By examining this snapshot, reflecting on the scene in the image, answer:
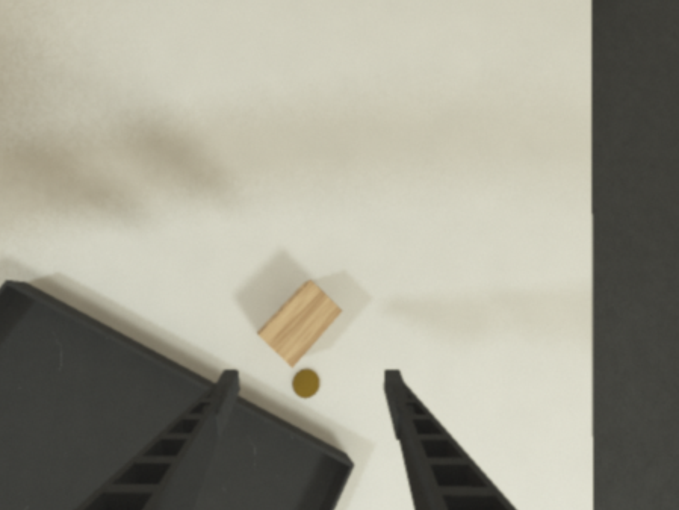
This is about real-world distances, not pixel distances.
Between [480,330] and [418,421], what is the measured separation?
0.222 meters

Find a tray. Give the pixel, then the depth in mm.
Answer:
(85,416), 225 mm

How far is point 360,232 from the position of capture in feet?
1.001

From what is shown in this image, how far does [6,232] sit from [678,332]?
194.9 cm

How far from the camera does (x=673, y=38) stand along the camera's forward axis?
167.5 centimetres

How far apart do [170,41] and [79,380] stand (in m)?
0.281

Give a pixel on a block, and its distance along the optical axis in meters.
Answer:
(300, 323), 0.247 meters

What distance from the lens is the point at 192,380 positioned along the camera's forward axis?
231 mm

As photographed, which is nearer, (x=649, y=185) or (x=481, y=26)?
(x=481, y=26)

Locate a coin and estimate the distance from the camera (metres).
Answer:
(306, 383), 0.270 metres

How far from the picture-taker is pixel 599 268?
1329 mm

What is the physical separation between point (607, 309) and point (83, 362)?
159.0cm

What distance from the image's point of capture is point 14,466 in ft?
0.689

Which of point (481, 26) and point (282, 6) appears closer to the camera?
point (282, 6)

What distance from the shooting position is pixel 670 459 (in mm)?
1275

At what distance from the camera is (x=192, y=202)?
269 mm

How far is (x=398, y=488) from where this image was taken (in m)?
0.279

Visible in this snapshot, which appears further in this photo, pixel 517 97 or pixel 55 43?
pixel 517 97

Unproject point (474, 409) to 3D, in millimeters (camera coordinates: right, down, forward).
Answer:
(118, 137, 308)

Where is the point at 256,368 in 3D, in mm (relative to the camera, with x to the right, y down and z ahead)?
(-66, 89, 263)
